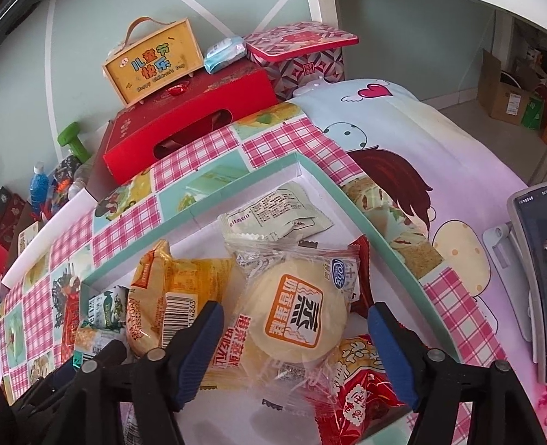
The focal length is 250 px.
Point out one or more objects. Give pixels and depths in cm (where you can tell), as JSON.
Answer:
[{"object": "stand", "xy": [511, 280]}, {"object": "round steamed-cake packet", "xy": [297, 313], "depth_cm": 10.3}, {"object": "orange Swiss-roll packet", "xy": [159, 309]}, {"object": "red sachet", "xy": [358, 402], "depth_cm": 9.1}]

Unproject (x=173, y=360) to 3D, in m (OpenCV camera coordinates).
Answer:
(-0.034, 0.044, 0.068)

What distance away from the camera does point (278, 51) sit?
37.5 cm

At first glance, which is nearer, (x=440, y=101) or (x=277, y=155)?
(x=277, y=155)

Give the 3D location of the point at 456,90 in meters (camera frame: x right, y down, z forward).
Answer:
(0.908, -0.698, 0.892)

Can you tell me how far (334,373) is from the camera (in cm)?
10.4

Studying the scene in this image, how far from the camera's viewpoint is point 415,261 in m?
0.171

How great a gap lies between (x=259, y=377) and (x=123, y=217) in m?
0.289

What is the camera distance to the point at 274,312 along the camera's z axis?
0.103m

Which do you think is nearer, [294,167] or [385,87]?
[294,167]

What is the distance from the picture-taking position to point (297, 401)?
9.4cm

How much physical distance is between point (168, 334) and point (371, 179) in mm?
215

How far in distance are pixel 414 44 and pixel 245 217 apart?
0.970m

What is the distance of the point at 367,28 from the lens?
577 millimetres

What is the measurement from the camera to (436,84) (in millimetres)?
831

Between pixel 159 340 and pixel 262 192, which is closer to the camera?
pixel 159 340

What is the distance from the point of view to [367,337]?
0.115m

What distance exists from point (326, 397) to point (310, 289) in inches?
2.15
